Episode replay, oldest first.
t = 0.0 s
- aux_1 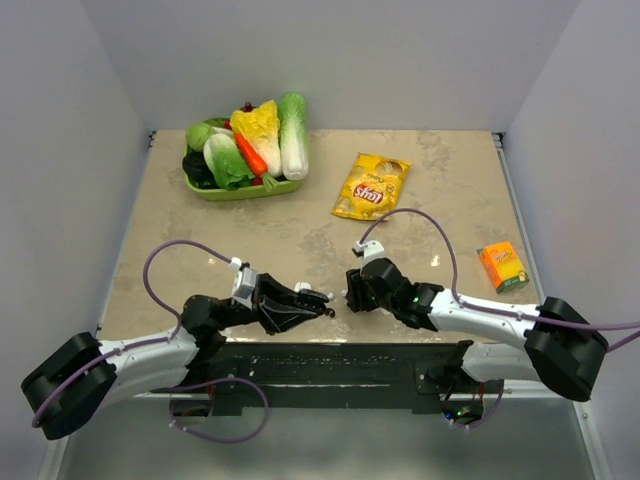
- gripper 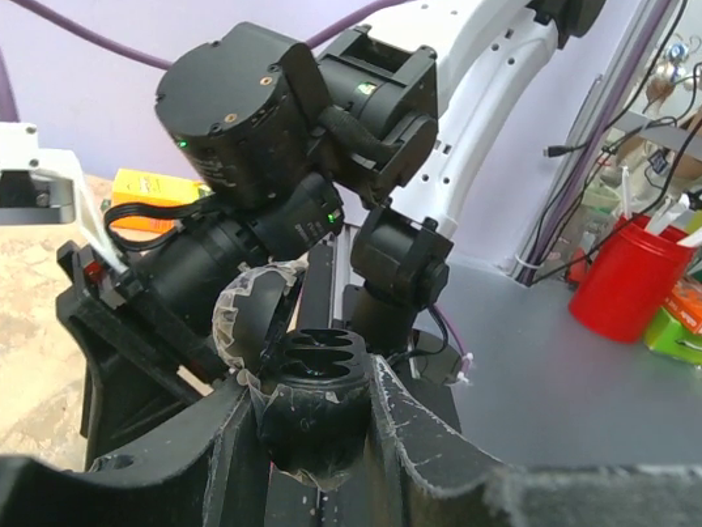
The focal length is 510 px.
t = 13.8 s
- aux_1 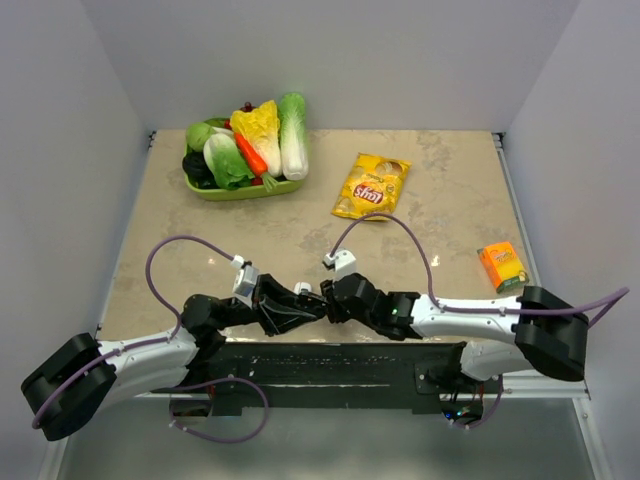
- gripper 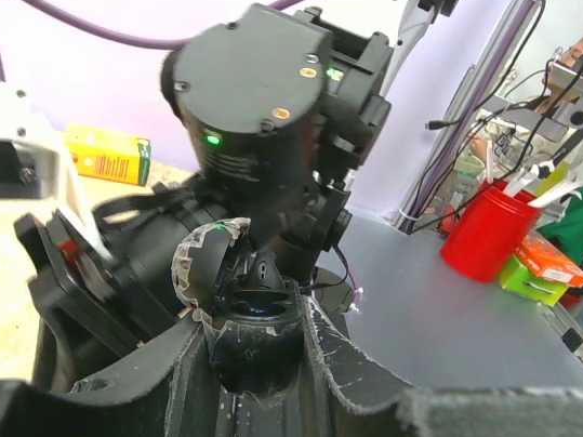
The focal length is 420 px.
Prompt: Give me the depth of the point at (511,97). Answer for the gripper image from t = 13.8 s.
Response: 28.9 in

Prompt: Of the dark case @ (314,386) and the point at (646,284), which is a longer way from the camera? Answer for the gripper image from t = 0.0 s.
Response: the point at (646,284)

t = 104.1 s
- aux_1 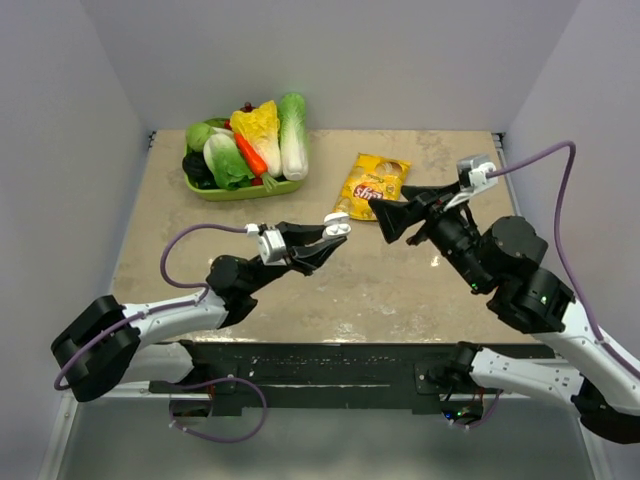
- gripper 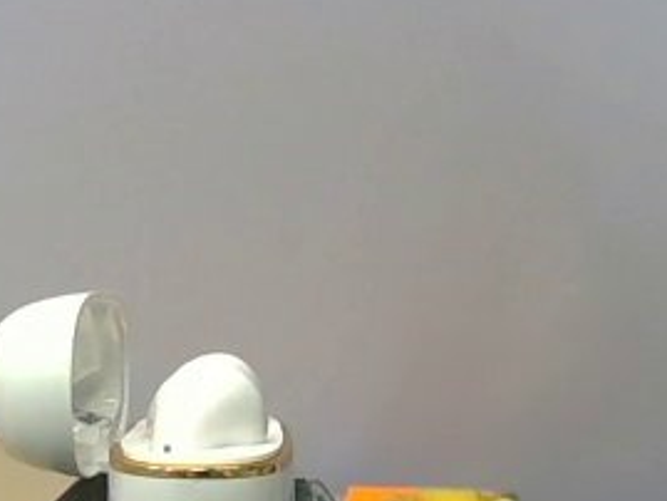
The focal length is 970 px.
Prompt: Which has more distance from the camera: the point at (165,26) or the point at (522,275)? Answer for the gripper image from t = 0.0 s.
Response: the point at (522,275)

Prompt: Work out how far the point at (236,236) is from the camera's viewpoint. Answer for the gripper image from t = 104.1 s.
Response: 30.6 in

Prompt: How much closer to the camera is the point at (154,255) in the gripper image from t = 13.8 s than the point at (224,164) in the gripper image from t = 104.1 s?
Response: 22.7 in

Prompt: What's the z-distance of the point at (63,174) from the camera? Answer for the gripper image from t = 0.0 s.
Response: 8.6 in

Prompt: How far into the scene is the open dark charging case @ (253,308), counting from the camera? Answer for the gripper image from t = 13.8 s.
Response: 4.4 in

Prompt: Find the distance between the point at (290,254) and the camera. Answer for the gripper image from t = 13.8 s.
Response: 19.0 in

